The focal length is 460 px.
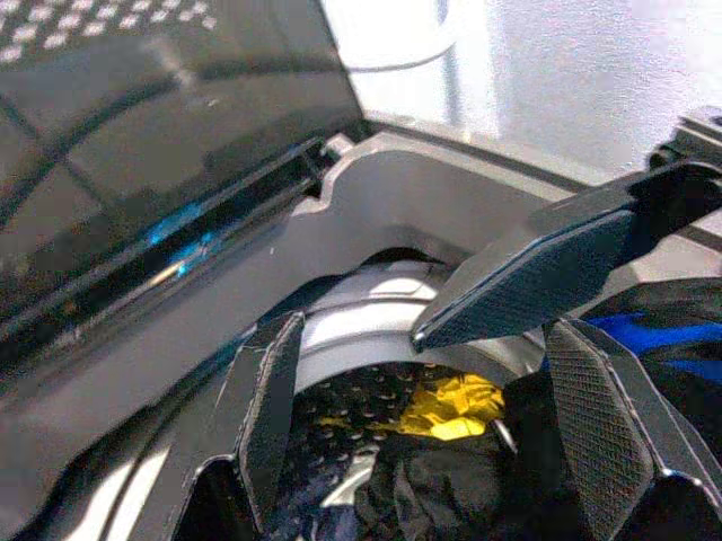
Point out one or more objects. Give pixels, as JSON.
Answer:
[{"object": "yellow cloth", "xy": [450, 411]}]

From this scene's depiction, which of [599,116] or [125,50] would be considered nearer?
[125,50]

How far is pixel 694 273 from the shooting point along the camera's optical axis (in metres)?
0.198

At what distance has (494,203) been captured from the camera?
298 millimetres

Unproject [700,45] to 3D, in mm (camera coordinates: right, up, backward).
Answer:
(356, 237, -483)

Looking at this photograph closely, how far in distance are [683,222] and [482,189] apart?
17.2cm

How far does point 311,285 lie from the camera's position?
0.435 m

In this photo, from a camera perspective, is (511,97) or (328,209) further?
(511,97)

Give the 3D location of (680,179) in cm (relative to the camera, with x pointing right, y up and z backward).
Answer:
(8.7, 2.4, -12.5)

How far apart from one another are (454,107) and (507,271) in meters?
0.608

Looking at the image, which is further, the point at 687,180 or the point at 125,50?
the point at 125,50

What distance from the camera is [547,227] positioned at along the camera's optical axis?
4.40 inches

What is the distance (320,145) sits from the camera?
0.347m

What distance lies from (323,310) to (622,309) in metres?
0.269

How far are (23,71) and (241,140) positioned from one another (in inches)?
5.03

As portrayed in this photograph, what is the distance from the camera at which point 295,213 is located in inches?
13.71

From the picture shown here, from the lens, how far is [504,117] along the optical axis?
0.704 meters

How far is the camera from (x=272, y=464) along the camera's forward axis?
0.268ft
